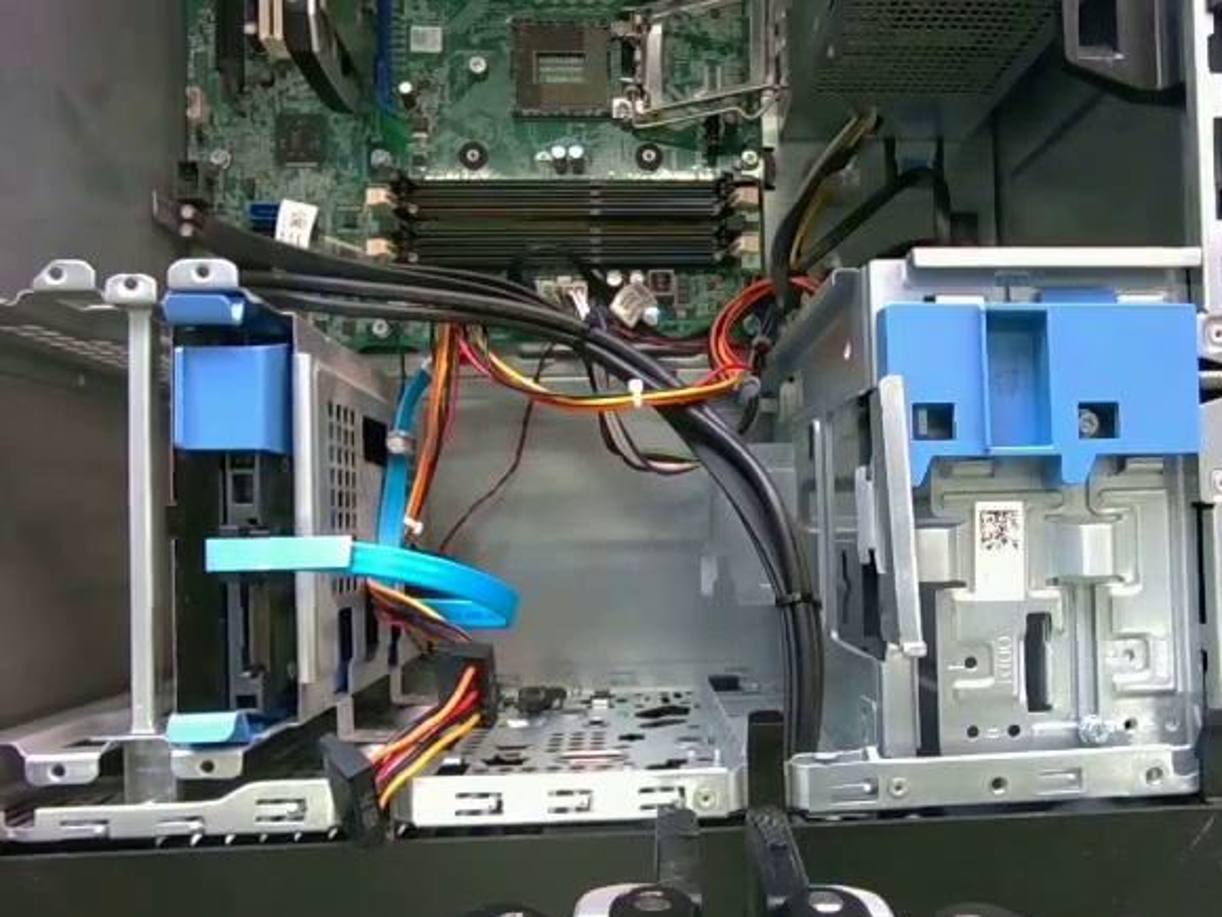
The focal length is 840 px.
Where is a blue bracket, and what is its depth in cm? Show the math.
Position in the image: (1003, 378)
Edge pixels: (1034, 304), (1044, 457)
Apparent span = sqrt((1044 - 1034)**2 + (457 - 304)**2) = 153 px
Physical span ~ 3.9 cm
Depth = focal length * physical span / apparent span = 840 * 3.9 / 153 = 21.4 cm
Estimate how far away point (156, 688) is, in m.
0.212
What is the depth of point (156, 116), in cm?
33.0
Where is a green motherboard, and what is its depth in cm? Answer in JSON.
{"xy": [489, 89], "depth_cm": 35.4}
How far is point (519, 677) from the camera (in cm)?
36.7
